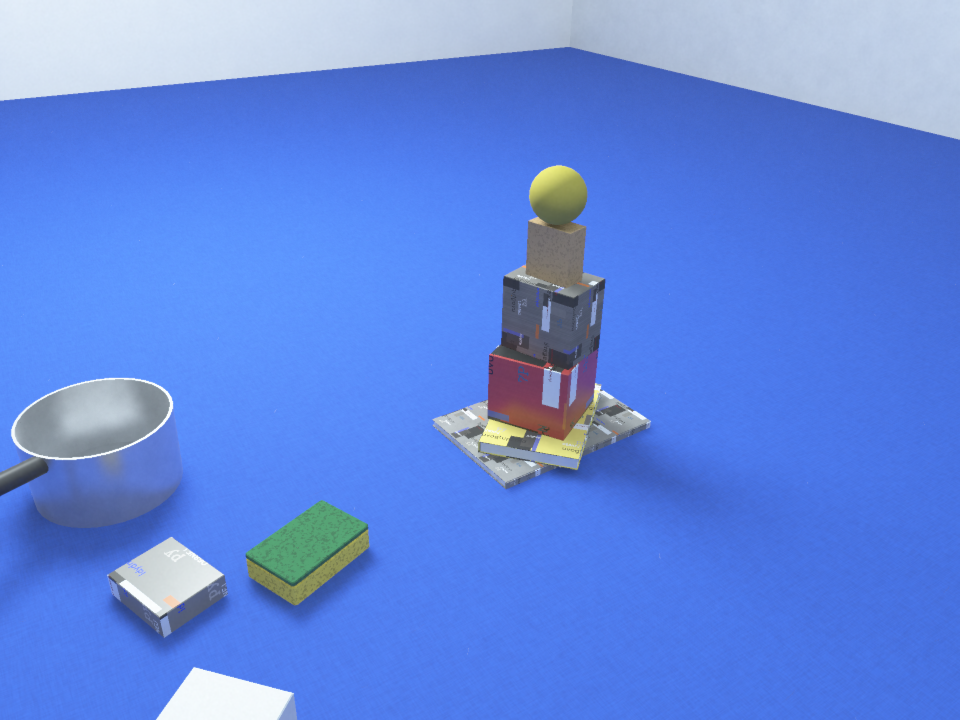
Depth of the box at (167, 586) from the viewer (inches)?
Estimated at 32.4 in.

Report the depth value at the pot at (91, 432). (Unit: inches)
Roughly 41.5 in.

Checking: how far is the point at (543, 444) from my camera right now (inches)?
The depth is 41.2 in.

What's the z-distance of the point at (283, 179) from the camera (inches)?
Somewhere near 80.8 in.

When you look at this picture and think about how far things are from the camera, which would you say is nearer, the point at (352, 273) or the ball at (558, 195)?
Pretty sure it's the ball at (558, 195).

